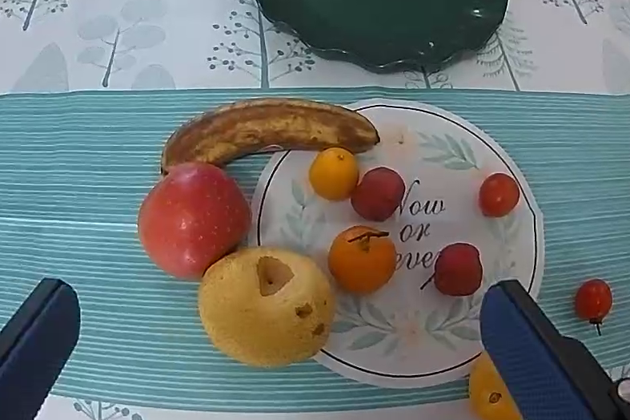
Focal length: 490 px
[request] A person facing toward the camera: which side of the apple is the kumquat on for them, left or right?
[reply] left
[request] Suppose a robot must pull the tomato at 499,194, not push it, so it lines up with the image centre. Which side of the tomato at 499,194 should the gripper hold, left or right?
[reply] left
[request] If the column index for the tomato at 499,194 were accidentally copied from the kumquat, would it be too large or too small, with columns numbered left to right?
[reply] too small
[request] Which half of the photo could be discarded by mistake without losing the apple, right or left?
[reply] right
